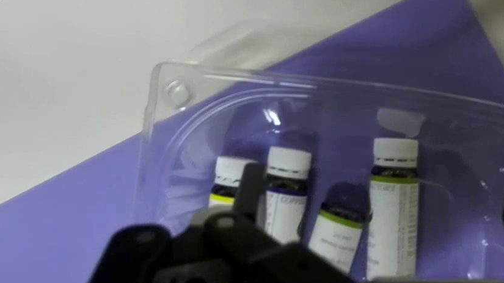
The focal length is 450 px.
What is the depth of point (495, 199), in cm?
23.4
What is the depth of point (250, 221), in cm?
12.1
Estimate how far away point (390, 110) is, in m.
0.238
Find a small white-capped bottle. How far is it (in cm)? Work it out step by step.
Position in the image: (393, 225)
Opposite edges: (370, 207), (418, 209)
Size in the image = sqrt((418 - 370)^2 + (209 - 207)^2) = 48 px
Physical size: about 2.4 cm
Depth = focal length * physical size / size in the image = 450 * 2.4 / 48 = 22.5 cm
